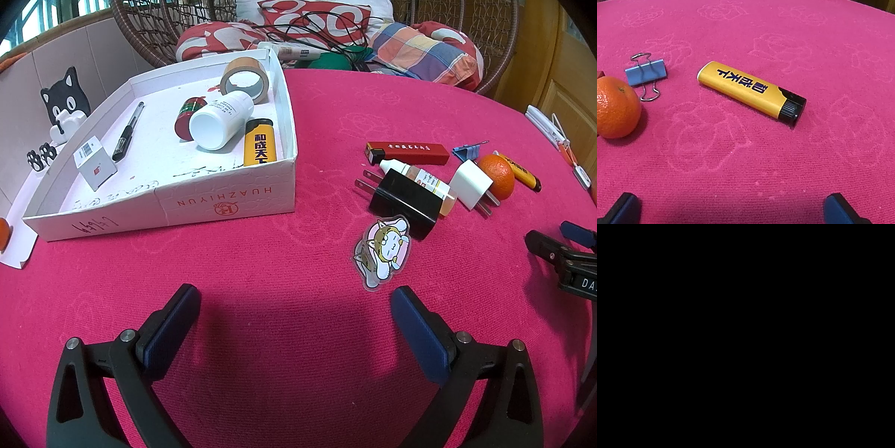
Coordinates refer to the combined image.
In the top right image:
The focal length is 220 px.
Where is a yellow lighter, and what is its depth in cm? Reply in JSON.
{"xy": [752, 92], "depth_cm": 14.4}
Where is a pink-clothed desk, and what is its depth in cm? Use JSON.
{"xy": [805, 39], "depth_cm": 21.2}
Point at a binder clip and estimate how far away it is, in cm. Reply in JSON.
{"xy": [645, 72], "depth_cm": 16.1}
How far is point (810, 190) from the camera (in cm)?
11.6
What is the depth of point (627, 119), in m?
0.120
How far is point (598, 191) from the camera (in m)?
0.115
